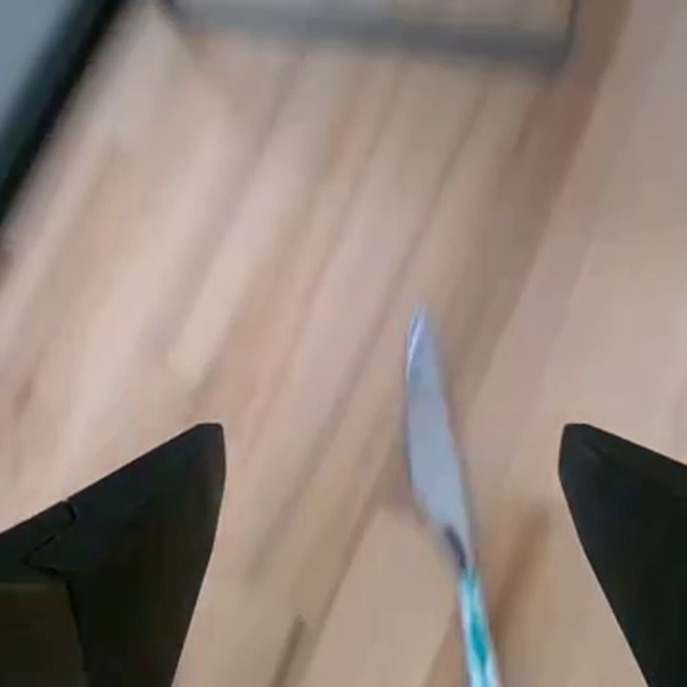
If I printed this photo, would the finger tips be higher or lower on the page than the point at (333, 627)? The finger tips are higher in the photo.
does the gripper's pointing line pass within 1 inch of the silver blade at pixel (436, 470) nope
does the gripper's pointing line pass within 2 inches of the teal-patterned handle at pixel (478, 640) nope
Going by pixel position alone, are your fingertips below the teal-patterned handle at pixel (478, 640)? Nope.
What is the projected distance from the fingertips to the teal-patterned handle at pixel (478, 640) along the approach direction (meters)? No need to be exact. Something like 0.08 meters.
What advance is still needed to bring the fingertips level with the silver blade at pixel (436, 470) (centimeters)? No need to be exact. About 12 centimeters along the axis.
